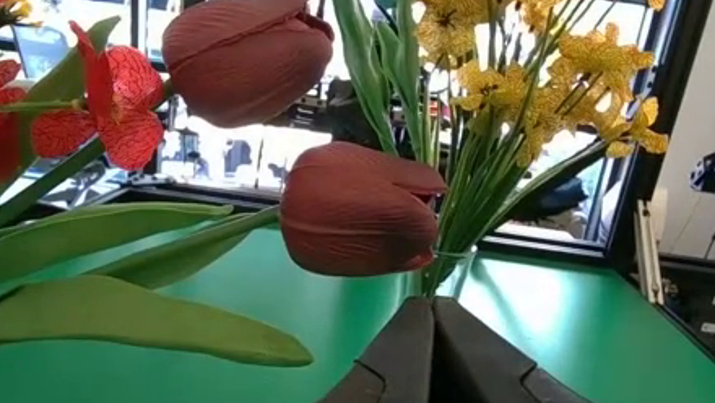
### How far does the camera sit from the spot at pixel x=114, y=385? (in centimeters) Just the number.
37.8

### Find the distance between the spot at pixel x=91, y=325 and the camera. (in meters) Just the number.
0.143

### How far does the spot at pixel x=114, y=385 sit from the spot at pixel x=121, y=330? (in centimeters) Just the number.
27.8

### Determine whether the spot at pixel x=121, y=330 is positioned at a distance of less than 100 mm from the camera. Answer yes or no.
No.

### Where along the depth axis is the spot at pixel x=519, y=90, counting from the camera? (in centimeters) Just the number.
26.5

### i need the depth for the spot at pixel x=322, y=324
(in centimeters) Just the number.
50.4

